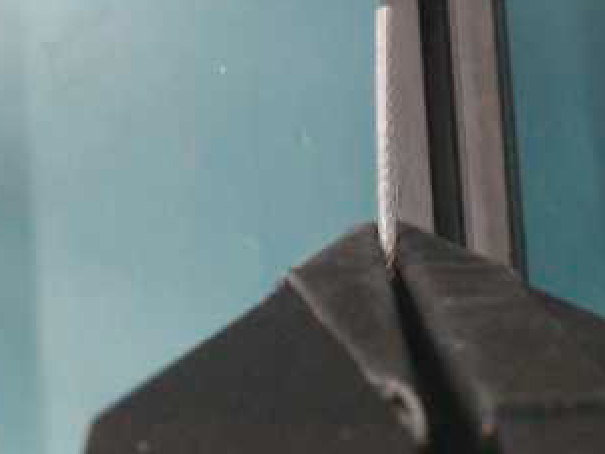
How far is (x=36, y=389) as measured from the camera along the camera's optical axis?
0.875 ft

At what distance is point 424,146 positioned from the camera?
0.22m

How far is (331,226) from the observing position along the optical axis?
0.843 feet

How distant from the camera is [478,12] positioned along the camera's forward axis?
0.23 metres

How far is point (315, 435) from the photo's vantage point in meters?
0.09

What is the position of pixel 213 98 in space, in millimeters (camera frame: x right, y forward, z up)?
(-18, 265, 26)

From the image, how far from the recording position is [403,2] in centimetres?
22.8

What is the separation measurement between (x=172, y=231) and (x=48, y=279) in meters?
0.03

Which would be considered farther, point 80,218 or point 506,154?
point 80,218

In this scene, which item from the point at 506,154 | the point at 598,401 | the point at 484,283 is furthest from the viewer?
the point at 506,154

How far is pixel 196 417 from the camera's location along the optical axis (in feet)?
0.29

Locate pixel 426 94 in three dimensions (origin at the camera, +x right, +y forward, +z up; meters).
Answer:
(0.022, 0.227, 0.023)

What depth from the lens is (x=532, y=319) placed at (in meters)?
0.11

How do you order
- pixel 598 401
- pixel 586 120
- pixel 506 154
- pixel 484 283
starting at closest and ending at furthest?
pixel 598 401
pixel 484 283
pixel 506 154
pixel 586 120

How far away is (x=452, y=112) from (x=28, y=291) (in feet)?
0.33

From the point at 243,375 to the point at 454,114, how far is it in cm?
13.5

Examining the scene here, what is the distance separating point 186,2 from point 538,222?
8.5 centimetres

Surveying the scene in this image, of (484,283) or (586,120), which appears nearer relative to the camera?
(484,283)

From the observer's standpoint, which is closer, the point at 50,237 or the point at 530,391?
the point at 530,391

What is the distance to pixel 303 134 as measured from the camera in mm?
260

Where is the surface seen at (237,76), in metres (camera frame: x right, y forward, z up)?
(-0.013, 0.265, 0.031)

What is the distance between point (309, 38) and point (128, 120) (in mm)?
41

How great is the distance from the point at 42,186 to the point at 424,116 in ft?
0.30
